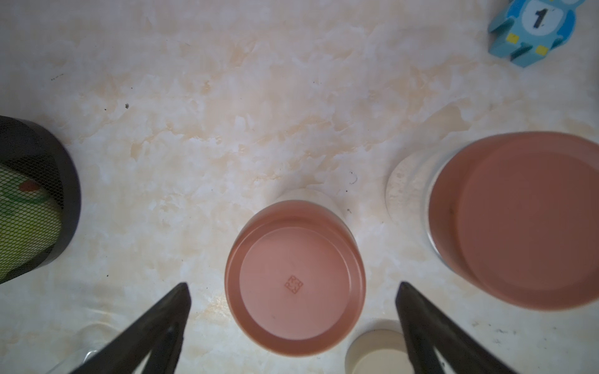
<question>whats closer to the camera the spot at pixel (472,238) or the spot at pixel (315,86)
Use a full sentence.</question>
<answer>Of the spot at pixel (472,238) and the spot at pixel (315,86), the shallower in depth is the spot at pixel (472,238).</answer>
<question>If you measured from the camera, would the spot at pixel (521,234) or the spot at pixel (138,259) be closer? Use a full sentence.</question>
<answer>The nearer to the camera, of the spot at pixel (521,234) and the spot at pixel (138,259), is the spot at pixel (521,234).</answer>
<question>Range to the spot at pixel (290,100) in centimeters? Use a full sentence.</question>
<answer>The spot at pixel (290,100) is at a depth of 22.6 cm.</answer>
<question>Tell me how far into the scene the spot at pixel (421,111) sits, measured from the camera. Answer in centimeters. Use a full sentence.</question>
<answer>From where the picture was taken, the spot at pixel (421,111) is about 21.0 cm away.</answer>
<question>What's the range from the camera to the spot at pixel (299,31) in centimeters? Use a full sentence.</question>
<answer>The spot at pixel (299,31) is at a depth of 22.1 cm.</answer>
